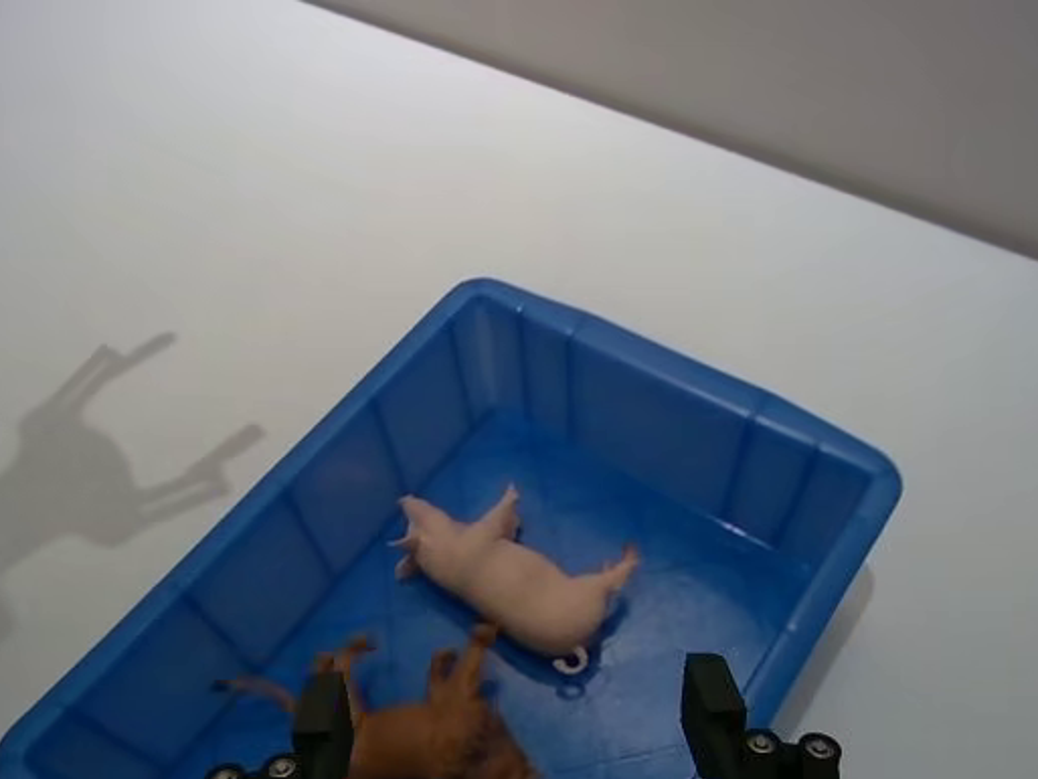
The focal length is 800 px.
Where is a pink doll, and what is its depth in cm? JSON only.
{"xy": [510, 579], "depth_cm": 29.8}
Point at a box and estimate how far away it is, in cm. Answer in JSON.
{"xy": [175, 769], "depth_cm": 28.9}
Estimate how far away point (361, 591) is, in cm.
32.3
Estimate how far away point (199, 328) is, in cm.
42.2
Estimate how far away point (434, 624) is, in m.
0.314
